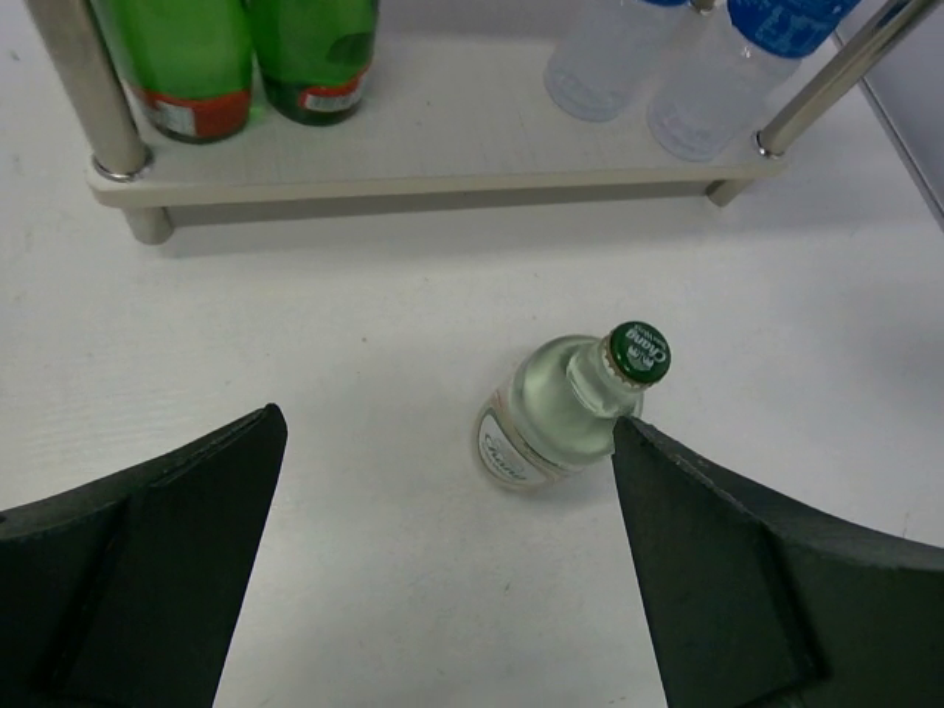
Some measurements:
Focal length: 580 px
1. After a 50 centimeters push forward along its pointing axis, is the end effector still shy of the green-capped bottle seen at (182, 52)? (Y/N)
N
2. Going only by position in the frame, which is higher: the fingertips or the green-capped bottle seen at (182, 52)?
The green-capped bottle seen at (182, 52) is higher in the frame.
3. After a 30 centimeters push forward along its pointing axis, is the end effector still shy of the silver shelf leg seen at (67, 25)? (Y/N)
N
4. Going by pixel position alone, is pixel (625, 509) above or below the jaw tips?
In the shot, pixel (625, 509) is below the jaw tips.
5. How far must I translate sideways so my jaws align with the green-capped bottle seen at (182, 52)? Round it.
0.14 meters to the left, approximately.
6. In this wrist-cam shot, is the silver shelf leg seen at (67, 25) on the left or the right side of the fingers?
That's left.
